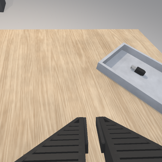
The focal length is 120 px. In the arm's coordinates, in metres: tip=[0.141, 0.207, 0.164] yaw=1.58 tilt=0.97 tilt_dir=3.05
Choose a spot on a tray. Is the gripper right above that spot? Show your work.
Tray: pixel (151, 81)
Spot straight below the gripper: (73, 153)
Gap right in the picture ≈ 0.215 m
Gap up in the picture ≈ 0.170 m
Picture right, in the arm's axes = (cos(yaw), sin(yaw)) = (cos(1.58), sin(1.58)) = (-0.009, 1.000)
Picture up, in the arm's axes = (-sin(yaw), cos(yaw)) = (-1.000, -0.009)
Move = gap right * picture right + gap up * picture up = 0.215 * (-0.009, 1.000) + 0.170 * (-1.000, -0.009) = (-0.172, 0.213) m
Goal = tip + move = (0.141, 0.207) + (-0.172, 0.213) = (-0.031, 0.420) m
Distance to move = sqrt((-0.172)^2 + 0.213^2) = 0.274 m
Lined up (within 0.02 m)? 0.274 >= 0.02, so no
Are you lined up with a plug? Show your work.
Plug: pixel (138, 70)
Spot straight below the gripper: (73, 153)
Gap right in the picture ≈ 0.178 m
Gap up in the picture ≈ 0.198 m
Picture right, in the arm's axes = (cos(yaw), sin(yaw)) = (cos(1.58), sin(1.58)) = (-0.009, 1.000)
Picture up, in the arm's axes = (-sin(yaw), cos(yaw)) = (-1.000, -0.009)
Move = gap right * picture right + gap up * picture up = 0.178 * (-0.009, 1.000) + 0.198 * (-1.000, -0.009) = (-0.200, 0.176) m
Goal = tip + move = (0.141, 0.207) + (-0.200, 0.176) = (-0.059, 0.383) m
Distance to move = sqrt((-0.200)^2 + 0.176^2) = 0.266 m
Lined up (within 0.02 m)? 0.266 >= 0.02, so no
